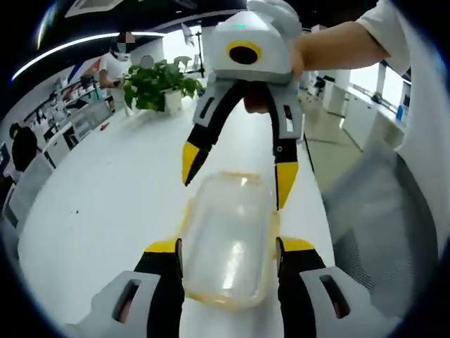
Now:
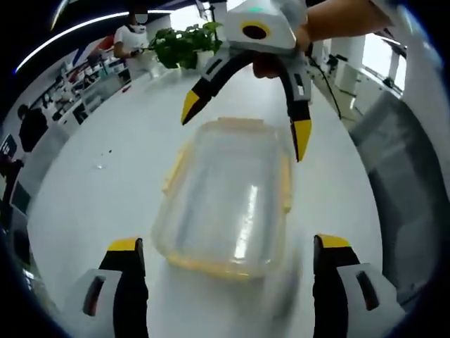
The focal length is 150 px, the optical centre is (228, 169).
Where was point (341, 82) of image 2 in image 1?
[329, 103]
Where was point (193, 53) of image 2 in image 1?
[161, 95]
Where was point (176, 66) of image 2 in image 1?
[146, 107]
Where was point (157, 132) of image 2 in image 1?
[112, 201]
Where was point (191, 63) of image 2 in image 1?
[160, 105]
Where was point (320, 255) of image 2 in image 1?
on the gripper
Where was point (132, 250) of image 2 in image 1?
on the gripper
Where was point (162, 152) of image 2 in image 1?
[113, 228]
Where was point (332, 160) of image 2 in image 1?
hidden
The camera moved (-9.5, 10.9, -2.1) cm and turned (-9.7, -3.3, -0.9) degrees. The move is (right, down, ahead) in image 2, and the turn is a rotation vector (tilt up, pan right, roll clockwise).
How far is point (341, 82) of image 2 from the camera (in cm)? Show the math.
Same point in image 1: (329, 103)
Lens distortion: too large to triangulate
Depth by eye ≈ 223.7 cm
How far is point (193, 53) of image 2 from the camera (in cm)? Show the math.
Same point in image 1: (161, 95)
Lens distortion: too large to triangulate
Depth by eye ≈ 50.7 cm
